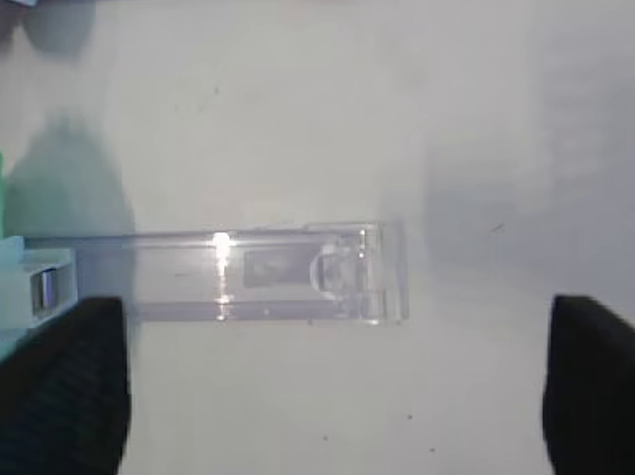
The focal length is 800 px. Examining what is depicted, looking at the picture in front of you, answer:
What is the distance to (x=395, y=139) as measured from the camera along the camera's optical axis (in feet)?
0.991

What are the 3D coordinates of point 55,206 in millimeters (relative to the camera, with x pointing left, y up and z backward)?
(104, 12, -323)

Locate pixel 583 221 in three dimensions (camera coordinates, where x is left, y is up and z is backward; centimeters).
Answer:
(-9.8, 0.6, -29.6)

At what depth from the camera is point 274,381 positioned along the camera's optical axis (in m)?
0.320

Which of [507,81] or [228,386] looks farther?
[228,386]

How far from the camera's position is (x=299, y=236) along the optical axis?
12.26 inches

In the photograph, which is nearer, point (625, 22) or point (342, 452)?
point (625, 22)

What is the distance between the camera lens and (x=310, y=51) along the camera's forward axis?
302mm

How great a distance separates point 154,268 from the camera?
0.321 metres

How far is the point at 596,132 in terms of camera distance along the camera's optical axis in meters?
0.292

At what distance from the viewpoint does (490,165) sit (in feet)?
0.979

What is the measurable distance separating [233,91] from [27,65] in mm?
84

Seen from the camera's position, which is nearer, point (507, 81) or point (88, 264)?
point (507, 81)

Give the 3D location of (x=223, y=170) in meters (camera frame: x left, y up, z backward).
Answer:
(0.037, 0.026, -0.313)

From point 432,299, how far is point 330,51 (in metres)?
0.102

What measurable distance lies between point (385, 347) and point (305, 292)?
0.121 ft

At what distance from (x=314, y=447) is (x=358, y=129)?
0.125 metres

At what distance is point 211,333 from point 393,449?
8.3 centimetres

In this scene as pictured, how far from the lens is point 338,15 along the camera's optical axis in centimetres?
29.9

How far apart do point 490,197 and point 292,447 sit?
125 millimetres

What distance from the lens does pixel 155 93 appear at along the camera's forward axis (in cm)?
31.3
